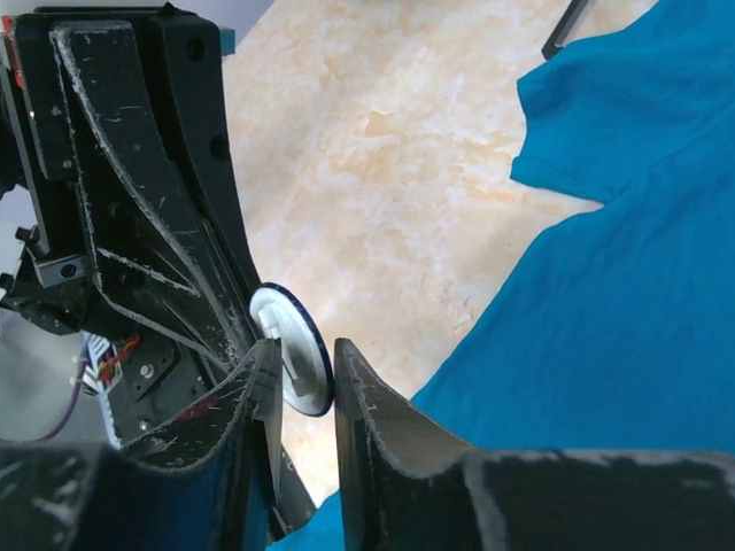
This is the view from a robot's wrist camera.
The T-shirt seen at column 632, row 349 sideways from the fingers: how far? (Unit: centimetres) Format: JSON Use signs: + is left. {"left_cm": -18.0}
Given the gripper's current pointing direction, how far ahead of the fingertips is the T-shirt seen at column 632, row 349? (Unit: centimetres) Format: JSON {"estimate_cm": 6.7}
